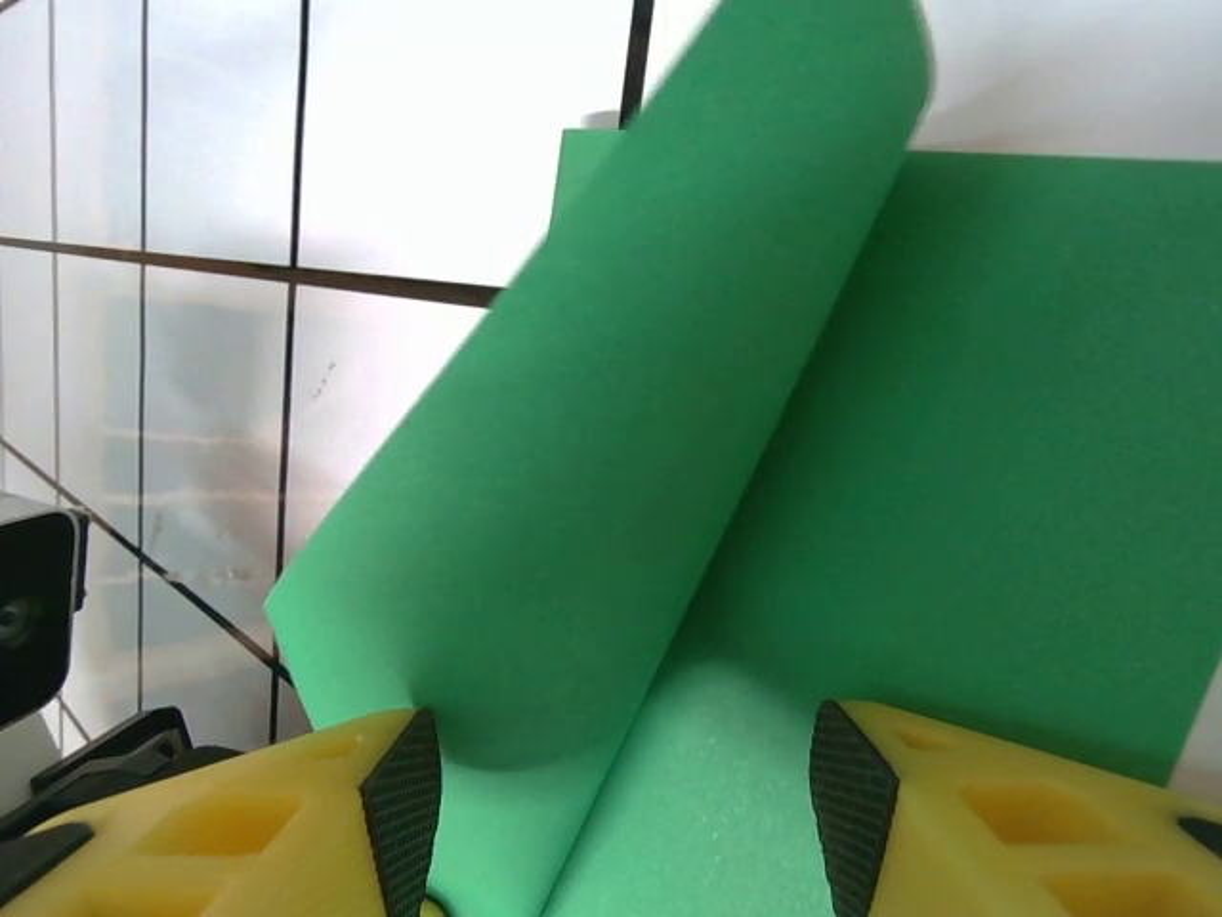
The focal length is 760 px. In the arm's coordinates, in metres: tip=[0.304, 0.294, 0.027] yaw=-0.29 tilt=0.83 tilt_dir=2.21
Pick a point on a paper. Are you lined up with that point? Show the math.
Paper: pixel (993, 440)
Going straight down, the gripper lands at: (709, 707)
Offset right in the image ≈ 0.037 m
Offset up in the image ≈ 0.036 m
Image right, in the arm's axes = (cos(yaw), sin(yaw)) = (cos(-0.29), sin(-0.29)) = (0.958, -0.286)
Image up, in the arm's axes = (-sin(yaw), cos(yaw)) = (0.286, 0.958)
Move = offset right · image right + offset up · image up = 0.037 · (0.958, -0.286) + 0.036 · (0.286, 0.958) = (0.046, 0.024) m
Goal = tip + move = (0.304, 0.294) + (0.046, 0.024) = (0.350, 0.318) m
Distance to move = √(0.046² + 0.024²) = 0.052 m
Lined up (within 0.02 m)? 0.052 ≥ 0.02, so no
